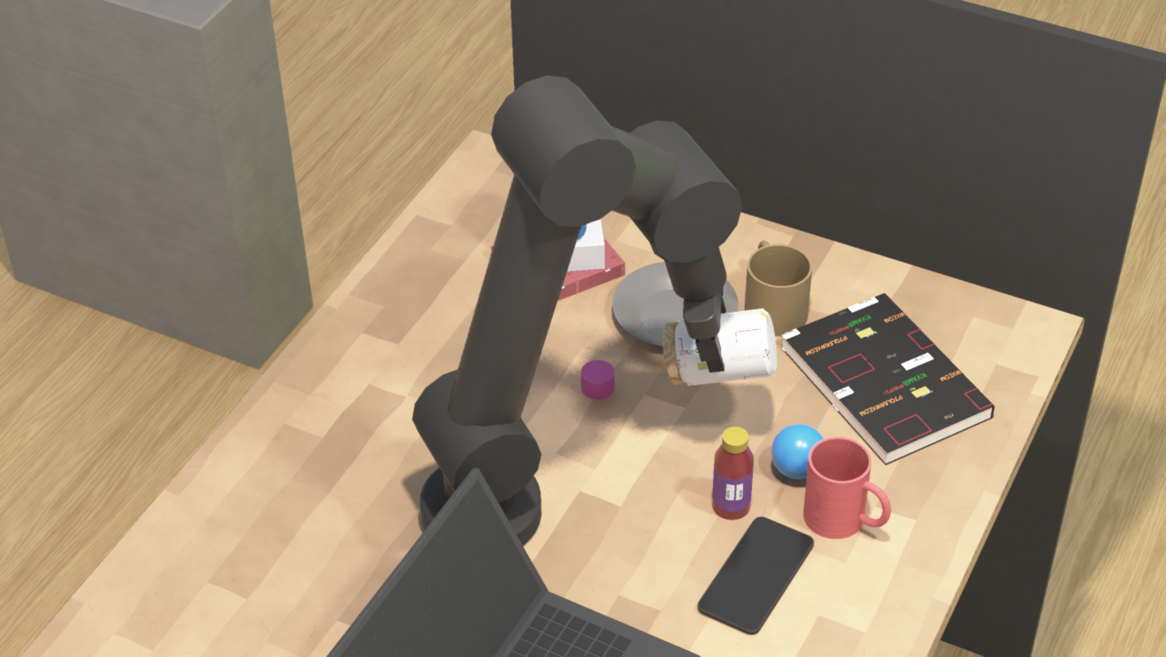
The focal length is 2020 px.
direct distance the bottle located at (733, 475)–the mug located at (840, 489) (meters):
0.13
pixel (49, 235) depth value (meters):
3.95
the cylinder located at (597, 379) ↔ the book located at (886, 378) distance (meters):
0.36
